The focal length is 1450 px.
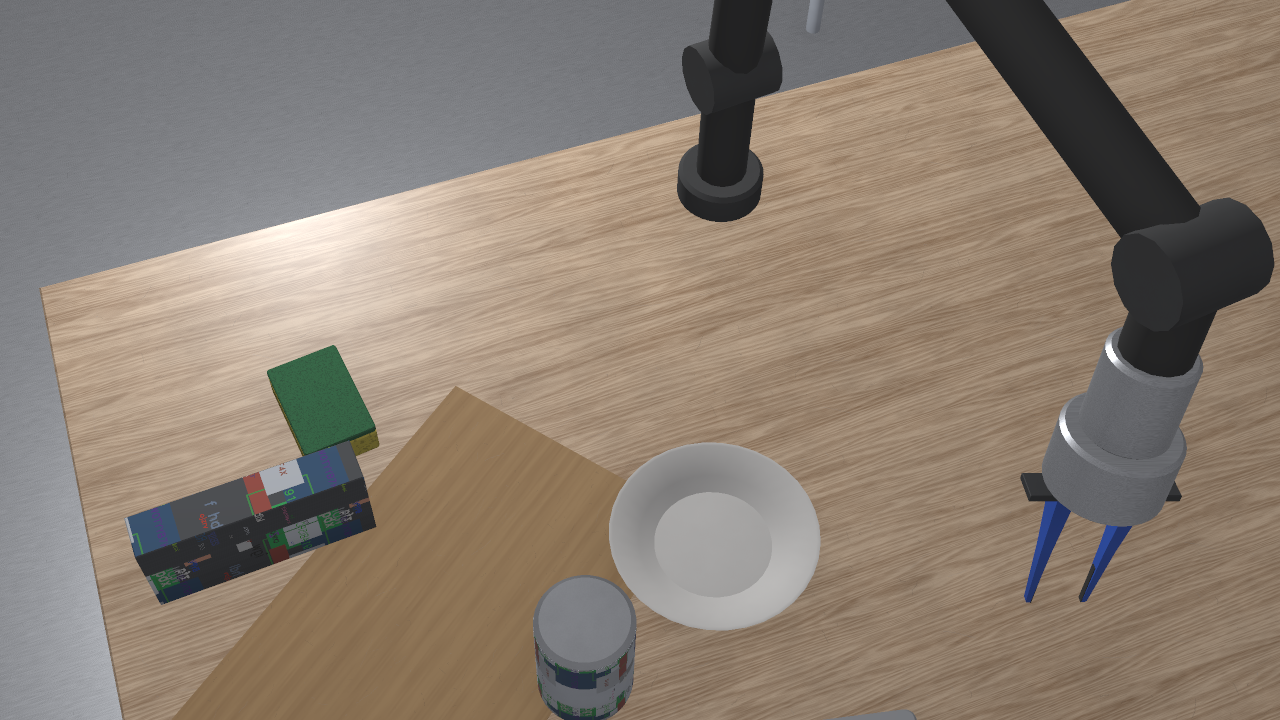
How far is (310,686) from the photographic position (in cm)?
111.8

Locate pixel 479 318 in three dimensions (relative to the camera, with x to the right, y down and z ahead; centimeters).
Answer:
(-14.6, -3.8, 132.4)

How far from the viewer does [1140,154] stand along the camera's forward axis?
87.2cm

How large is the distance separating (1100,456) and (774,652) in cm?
32.4

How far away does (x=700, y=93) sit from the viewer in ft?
4.206

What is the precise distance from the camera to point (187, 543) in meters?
1.101

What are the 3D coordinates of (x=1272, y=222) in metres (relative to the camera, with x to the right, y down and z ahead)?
(0.616, -0.134, 1.416)

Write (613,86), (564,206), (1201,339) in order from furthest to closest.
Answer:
(613,86)
(564,206)
(1201,339)

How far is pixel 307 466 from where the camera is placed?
113.5 cm

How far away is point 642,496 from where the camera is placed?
1.205 m

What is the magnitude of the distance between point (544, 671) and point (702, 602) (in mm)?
161

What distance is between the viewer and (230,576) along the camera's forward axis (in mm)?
1162

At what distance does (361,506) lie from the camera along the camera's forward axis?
1163 millimetres

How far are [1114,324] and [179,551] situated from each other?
840mm

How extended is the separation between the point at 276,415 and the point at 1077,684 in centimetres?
69.8

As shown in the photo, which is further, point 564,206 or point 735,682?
point 564,206

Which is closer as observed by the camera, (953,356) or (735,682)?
(735,682)
